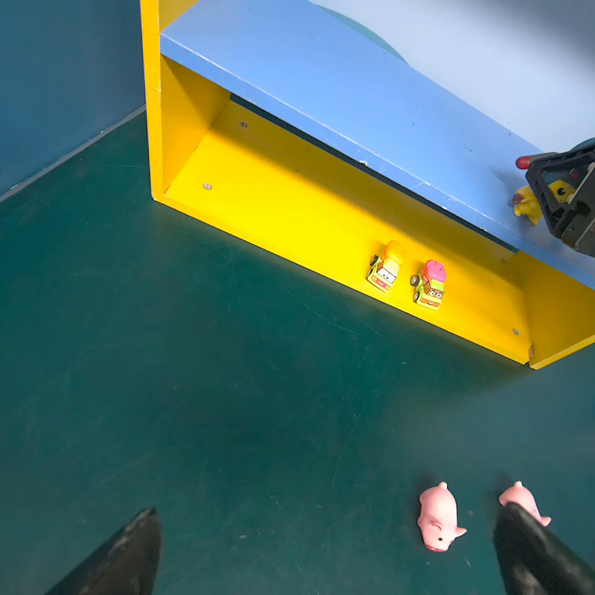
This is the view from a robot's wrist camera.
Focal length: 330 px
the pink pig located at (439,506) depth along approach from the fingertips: 12.2 cm
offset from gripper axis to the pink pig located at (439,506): Right 9.3 cm and down 16.7 cm
